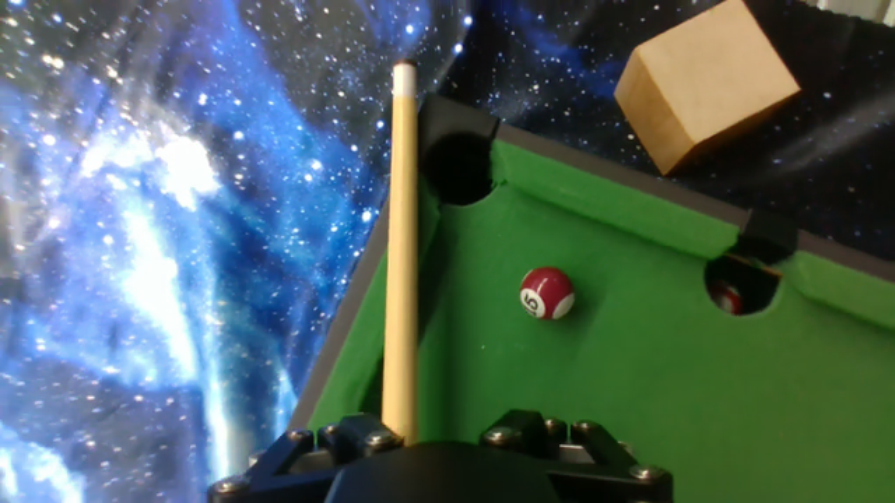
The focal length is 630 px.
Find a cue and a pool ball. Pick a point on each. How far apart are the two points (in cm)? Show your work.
Cue: at (396, 280), depth ~ 27.4 cm
Pool ball: at (546, 292), depth ~ 29.4 cm
Difference in the image plane ~ 6.8 cm
Depth difference = 29.4 - 27.4 = 2.0 cm
Total distance = sqrt(difference in the image plane**2 + depth difference**2) = sqrt(6.8**2 + 2.0**2) = 7.1 cm
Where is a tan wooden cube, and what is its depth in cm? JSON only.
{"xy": [706, 81], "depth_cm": 31.2}
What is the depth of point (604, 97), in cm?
37.4
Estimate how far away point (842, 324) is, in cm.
29.7
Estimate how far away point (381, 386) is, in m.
0.294
